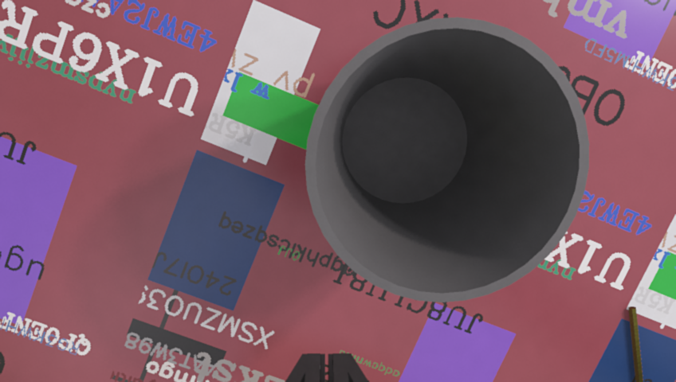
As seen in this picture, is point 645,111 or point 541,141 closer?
point 541,141

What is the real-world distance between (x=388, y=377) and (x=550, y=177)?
0.13 metres

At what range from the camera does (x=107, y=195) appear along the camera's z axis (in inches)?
9.58

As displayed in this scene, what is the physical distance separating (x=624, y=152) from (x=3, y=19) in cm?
26.7

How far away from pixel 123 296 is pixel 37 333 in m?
0.04

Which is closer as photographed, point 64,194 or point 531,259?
point 531,259

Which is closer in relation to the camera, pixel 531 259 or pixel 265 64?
pixel 531 259

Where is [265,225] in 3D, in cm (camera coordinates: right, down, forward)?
(-3.2, 1.5, 25.0)

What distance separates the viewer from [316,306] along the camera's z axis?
0.846 feet

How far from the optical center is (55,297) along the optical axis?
250 mm

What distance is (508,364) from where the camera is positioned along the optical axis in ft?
0.88

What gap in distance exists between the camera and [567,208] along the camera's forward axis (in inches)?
6.82

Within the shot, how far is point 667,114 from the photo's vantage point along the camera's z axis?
9.88 inches

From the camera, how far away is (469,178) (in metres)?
0.23

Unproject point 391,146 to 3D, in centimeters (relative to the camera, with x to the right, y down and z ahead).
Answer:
(2.3, -1.9, 24.2)

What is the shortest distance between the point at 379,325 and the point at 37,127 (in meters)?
0.17

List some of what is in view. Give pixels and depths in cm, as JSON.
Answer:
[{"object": "cup", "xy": [447, 159], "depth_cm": 24.5}]

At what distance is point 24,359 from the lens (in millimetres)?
254
